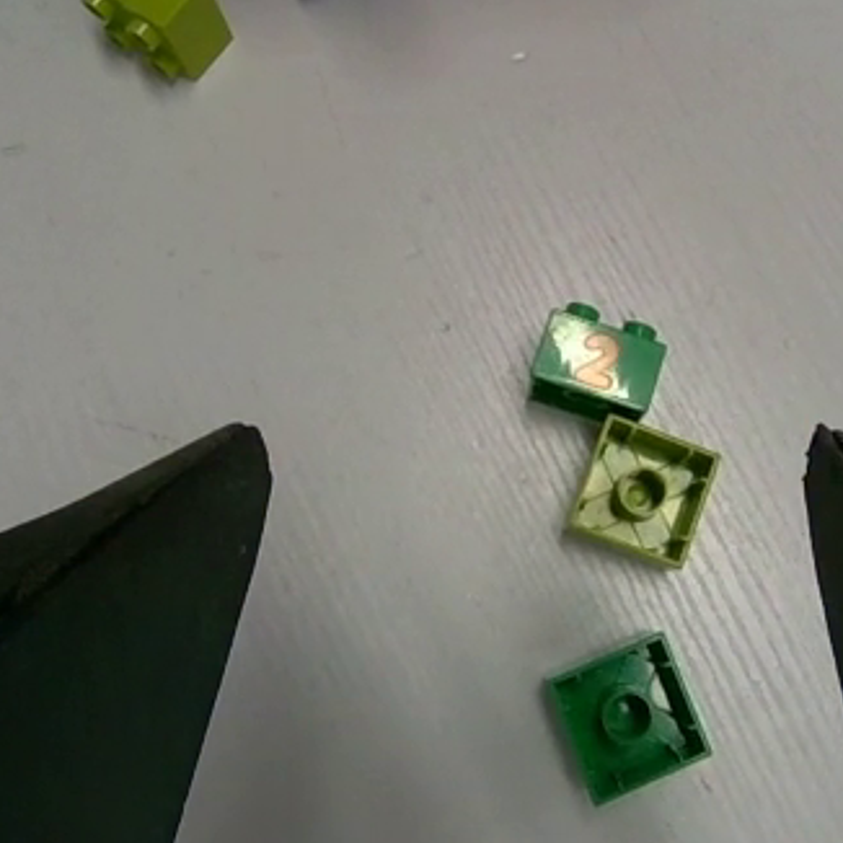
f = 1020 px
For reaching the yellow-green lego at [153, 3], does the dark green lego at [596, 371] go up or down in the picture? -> up
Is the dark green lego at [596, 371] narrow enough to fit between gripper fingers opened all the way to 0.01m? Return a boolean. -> False
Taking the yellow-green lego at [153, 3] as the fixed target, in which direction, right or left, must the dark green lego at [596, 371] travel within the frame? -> left
